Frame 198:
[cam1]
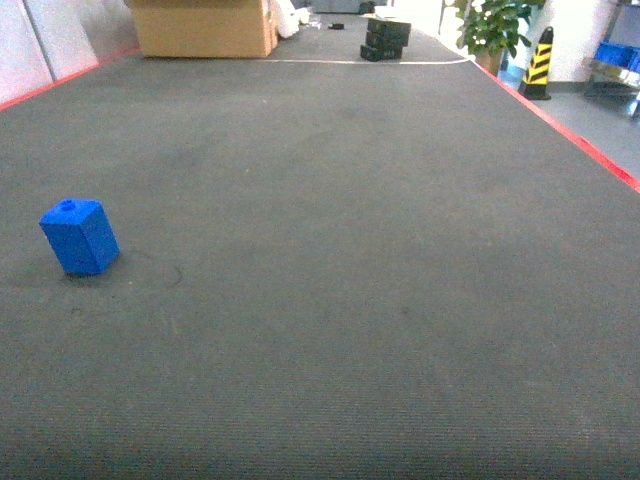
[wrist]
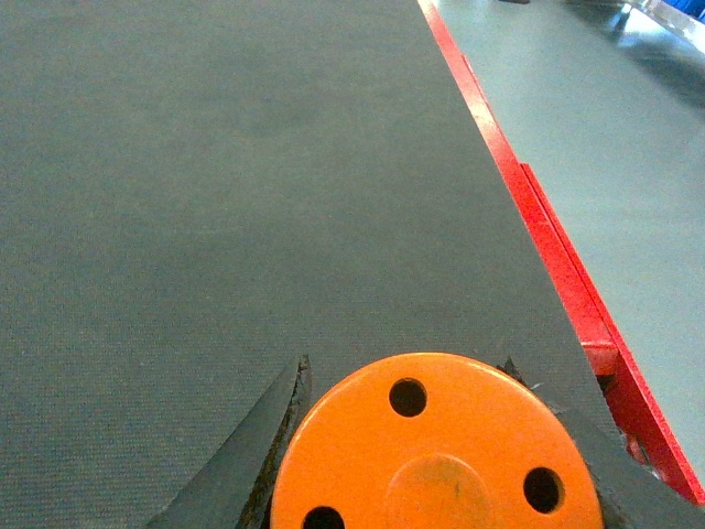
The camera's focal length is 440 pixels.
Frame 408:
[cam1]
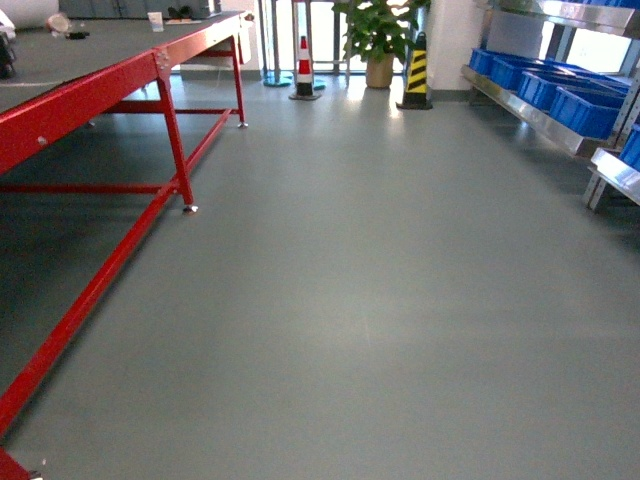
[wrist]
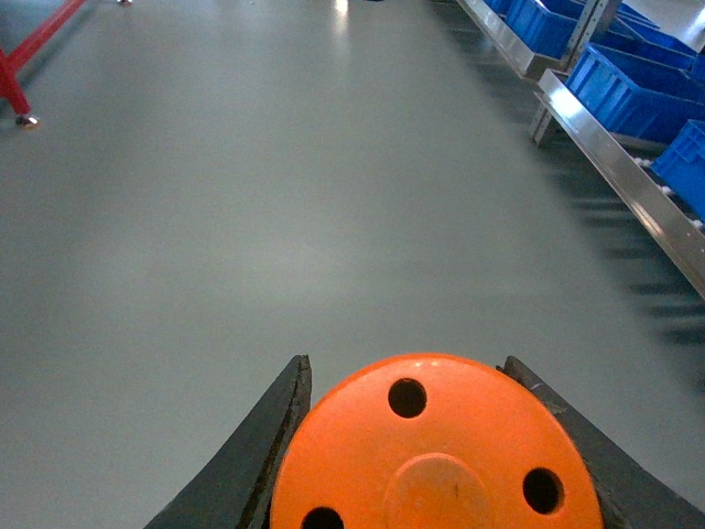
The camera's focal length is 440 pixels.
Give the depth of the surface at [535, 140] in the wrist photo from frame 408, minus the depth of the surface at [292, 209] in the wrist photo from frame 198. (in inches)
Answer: 69 inches
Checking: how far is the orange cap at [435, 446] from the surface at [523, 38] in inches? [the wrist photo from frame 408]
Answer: 92 inches
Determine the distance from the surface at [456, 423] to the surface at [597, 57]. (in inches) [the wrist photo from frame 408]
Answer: 73 inches
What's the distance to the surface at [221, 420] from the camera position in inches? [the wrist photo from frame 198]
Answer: 10 inches
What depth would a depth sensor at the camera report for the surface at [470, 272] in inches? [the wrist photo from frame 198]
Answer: 14 inches
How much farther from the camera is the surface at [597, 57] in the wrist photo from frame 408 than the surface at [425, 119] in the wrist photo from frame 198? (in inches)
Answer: 41 inches
